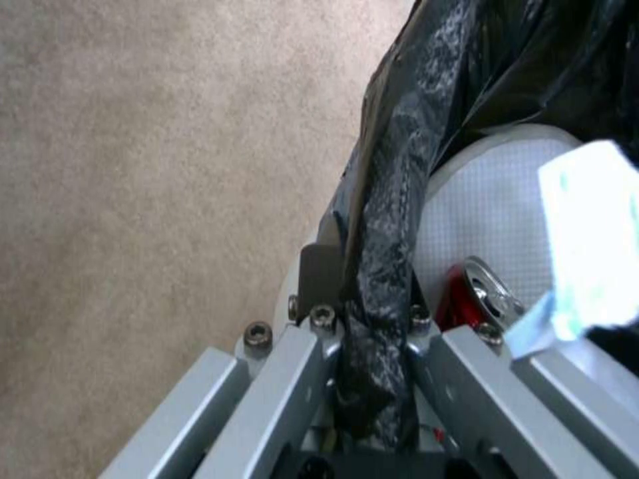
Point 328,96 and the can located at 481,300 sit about 56.3 centimeters from each other.
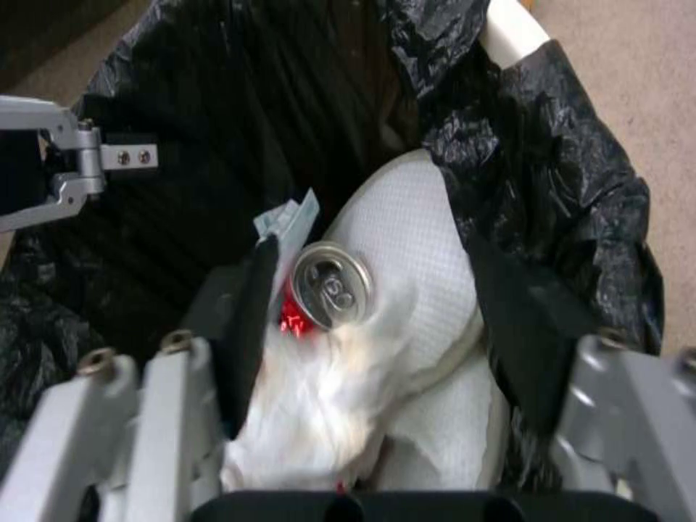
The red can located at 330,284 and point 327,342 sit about 2.7 centimeters from each other.
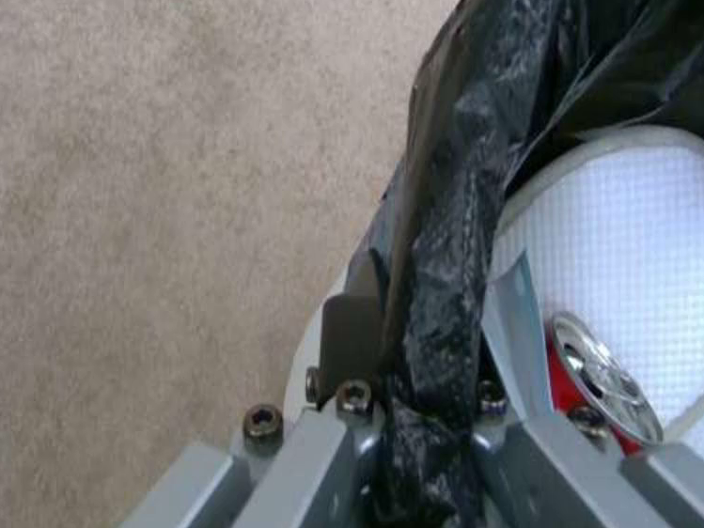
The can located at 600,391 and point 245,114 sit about 35.8 centimeters from each other.
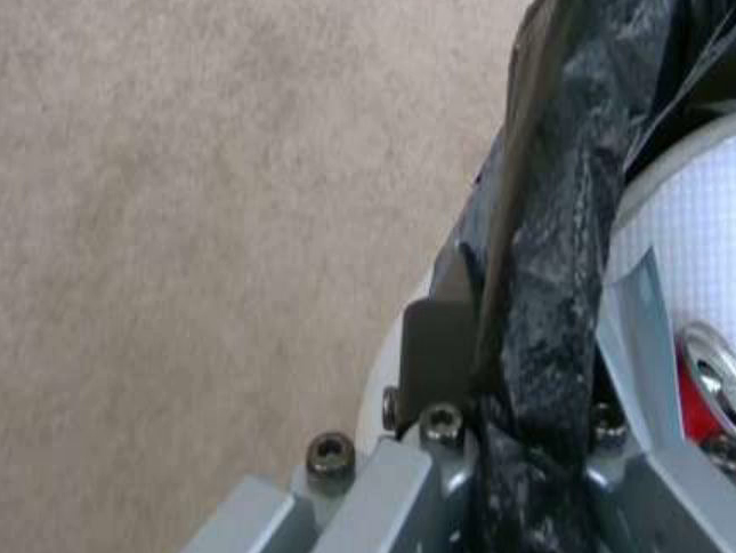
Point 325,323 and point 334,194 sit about 9.4 centimeters from each other.
